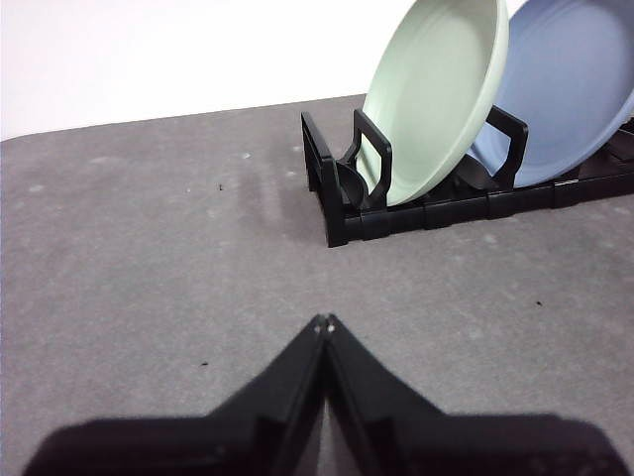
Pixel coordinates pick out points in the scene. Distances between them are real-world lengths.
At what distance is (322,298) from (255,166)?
0.250 metres

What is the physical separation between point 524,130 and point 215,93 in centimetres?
48.6

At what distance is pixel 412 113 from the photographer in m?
0.410

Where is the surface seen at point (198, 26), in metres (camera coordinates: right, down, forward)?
(-0.178, -0.301, 0.640)

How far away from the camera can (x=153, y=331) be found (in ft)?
0.985

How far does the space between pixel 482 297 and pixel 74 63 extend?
637 millimetres

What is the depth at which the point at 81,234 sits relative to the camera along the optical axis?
412mm

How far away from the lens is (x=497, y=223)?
0.380m

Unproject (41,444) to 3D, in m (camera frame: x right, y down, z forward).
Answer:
(-0.149, 0.108, 0.236)

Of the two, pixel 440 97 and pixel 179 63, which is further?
pixel 179 63

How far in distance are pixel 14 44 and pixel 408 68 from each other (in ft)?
1.793

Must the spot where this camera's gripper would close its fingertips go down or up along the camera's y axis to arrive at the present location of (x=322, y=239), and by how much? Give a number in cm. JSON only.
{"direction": "up", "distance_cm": 2.6}

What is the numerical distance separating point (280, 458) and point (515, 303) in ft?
0.860

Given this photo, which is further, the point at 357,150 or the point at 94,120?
the point at 94,120

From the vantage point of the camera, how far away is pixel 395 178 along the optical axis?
1.274 ft

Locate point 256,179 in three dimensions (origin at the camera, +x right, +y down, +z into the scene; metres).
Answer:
(-0.074, -0.064, 0.486)

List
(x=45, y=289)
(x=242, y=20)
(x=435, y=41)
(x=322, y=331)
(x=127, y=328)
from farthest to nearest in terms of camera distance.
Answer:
(x=242, y=20), (x=435, y=41), (x=45, y=289), (x=127, y=328), (x=322, y=331)

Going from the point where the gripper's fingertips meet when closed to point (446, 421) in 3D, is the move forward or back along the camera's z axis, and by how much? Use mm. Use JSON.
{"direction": "back", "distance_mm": 77}

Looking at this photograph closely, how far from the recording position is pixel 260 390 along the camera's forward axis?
0.286ft

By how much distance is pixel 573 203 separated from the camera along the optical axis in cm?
39.3

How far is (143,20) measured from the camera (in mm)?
626

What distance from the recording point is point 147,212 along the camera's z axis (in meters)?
0.439

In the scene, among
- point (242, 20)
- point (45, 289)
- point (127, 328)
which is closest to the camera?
point (127, 328)

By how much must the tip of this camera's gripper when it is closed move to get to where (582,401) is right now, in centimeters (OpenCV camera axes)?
(13.4, 5.7, 10.1)

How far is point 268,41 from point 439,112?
0.392 m

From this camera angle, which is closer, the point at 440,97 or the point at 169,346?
the point at 169,346

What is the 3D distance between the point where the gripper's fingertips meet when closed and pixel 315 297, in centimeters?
18.5
